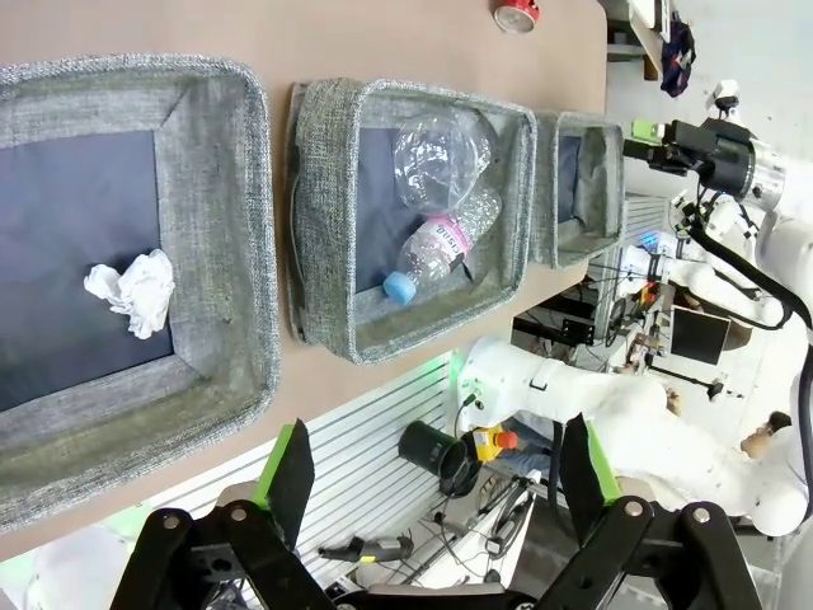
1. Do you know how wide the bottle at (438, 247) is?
About 0.054 meters
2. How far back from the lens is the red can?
About 0.479 meters
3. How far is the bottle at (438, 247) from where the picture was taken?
About 0.453 meters
